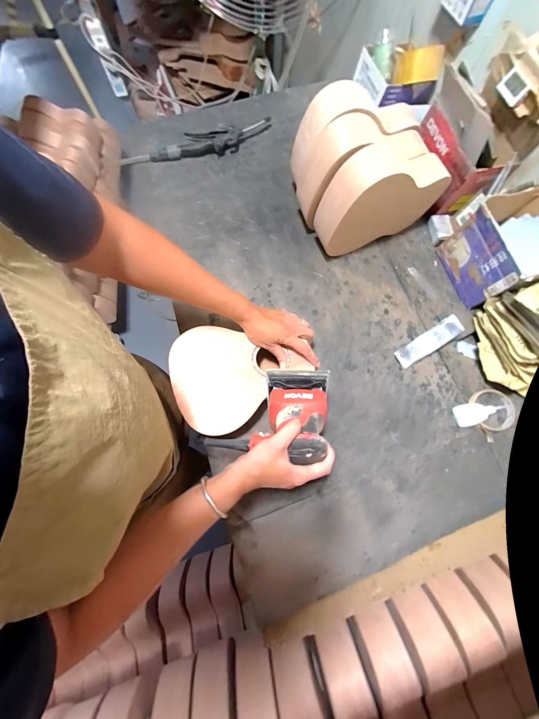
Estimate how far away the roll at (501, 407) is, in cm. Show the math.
Edge pixels: (483, 389), (504, 431)
Physical span ≈ 9.6 cm
Span in the image = sqrt((504 - 483)^2 + (431 - 389)^2) = 47 px
Focal length ≈ 260 px
Distance from the camera = focal length * physical span / span in the image = 260 * 9.6 / 47 = 53.1 cm
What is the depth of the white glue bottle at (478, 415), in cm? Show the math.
Edge pixels: (454, 418), (504, 406)
Physical span ≈ 10.5 cm
Span in the image = sqrt((504 - 454)^2 + (418 - 406)^2) = 51 px
Distance from the camera = focal length * physical span / span in the image = 260 * 10.5 / 51 = 53.5 cm
